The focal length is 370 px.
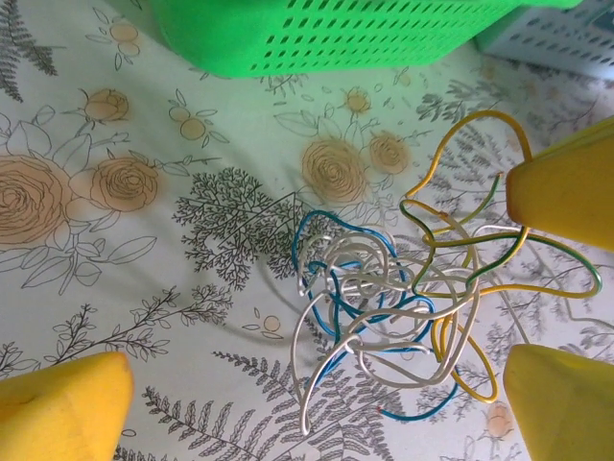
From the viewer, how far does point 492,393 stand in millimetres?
197

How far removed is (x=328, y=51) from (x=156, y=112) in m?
0.092

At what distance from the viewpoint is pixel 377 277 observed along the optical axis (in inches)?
7.34

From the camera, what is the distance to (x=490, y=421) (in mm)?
197

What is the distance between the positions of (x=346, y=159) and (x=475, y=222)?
0.095m

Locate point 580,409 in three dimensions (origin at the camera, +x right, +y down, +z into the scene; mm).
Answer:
(50, 33, 69)

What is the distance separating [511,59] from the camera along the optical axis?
12.19 inches

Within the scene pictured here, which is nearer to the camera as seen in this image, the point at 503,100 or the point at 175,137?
the point at 175,137

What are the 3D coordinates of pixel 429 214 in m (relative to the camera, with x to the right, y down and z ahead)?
(0.072, -0.010, 0.226)

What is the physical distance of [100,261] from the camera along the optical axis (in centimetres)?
15.1

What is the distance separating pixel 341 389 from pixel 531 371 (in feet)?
0.343

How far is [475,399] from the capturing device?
197 millimetres

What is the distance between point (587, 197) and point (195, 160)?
0.508 ft

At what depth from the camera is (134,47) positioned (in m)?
0.187

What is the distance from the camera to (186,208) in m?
0.171

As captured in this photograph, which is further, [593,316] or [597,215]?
[593,316]

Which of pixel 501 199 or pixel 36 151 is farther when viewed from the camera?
pixel 501 199
